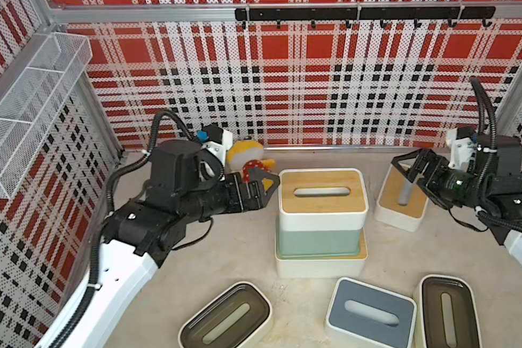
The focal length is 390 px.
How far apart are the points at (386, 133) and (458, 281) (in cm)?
54.9
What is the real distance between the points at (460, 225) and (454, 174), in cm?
8.9
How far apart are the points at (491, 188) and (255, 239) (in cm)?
60.9
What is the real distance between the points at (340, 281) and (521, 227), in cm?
43.8
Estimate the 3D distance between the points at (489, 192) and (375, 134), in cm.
69.6
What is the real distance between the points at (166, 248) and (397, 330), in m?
0.55
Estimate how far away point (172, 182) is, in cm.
51.8
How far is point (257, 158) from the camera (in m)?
1.15
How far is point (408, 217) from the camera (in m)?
1.01
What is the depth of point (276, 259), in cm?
89.0
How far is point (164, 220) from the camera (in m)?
0.50
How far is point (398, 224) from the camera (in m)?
1.03
